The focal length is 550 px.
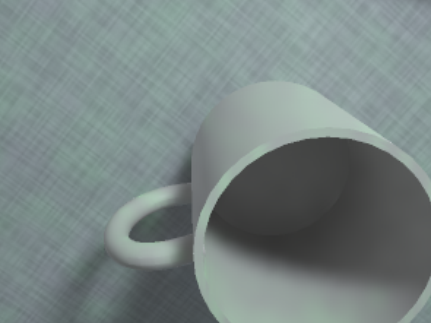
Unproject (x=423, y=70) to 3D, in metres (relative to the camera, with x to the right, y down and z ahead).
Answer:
(0.101, -0.044, 0.271)

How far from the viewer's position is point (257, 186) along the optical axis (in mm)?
279

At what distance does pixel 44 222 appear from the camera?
0.930ft

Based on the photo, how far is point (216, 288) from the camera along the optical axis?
0.642ft

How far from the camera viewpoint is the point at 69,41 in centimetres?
25.9

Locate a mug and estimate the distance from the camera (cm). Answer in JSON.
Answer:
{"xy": [297, 225], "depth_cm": 28.6}

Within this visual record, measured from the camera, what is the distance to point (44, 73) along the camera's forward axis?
0.26 m

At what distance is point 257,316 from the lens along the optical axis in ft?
0.67

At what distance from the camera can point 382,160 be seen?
0.718 ft

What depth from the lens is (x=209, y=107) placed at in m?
0.27
